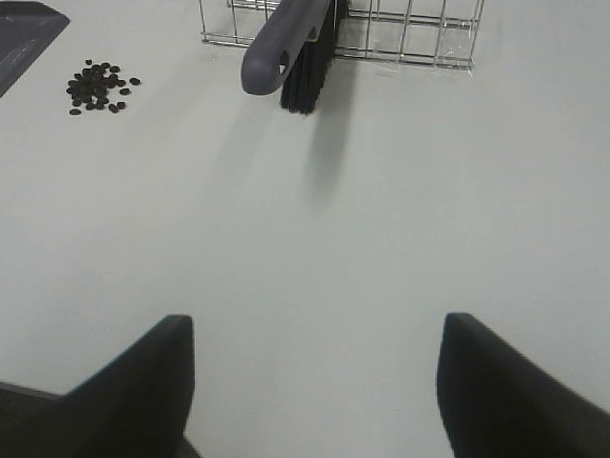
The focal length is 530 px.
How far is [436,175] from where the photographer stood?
1.520 ft

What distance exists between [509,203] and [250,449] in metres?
0.281

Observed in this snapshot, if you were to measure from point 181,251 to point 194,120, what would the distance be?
156 mm

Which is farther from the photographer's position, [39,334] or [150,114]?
[150,114]

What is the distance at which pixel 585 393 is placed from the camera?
344mm

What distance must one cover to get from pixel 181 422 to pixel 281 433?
24.0cm

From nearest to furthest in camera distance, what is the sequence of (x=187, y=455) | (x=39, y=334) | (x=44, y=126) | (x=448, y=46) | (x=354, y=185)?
(x=187, y=455) → (x=39, y=334) → (x=354, y=185) → (x=44, y=126) → (x=448, y=46)

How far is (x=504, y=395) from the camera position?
0.285ft

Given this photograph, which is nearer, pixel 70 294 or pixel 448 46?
pixel 70 294

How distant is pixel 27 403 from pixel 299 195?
0.248m

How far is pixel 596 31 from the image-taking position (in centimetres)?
59.1

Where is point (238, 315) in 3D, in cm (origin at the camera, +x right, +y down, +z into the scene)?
(-4.8, 6.2, 38.4)

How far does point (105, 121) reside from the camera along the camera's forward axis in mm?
518

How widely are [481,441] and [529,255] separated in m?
0.343

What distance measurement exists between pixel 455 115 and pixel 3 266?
0.416 meters

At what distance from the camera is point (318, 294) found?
393mm

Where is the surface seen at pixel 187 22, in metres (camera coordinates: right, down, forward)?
(-0.139, -0.244, 0.622)

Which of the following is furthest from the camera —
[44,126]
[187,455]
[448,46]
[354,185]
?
[448,46]

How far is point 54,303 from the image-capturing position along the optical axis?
395 mm

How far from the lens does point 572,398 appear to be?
0.083 metres

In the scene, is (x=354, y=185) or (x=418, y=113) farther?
(x=418, y=113)

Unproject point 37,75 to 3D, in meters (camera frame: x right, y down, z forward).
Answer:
(-0.283, -0.163, 0.564)

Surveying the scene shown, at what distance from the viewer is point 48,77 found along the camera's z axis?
1.845 ft
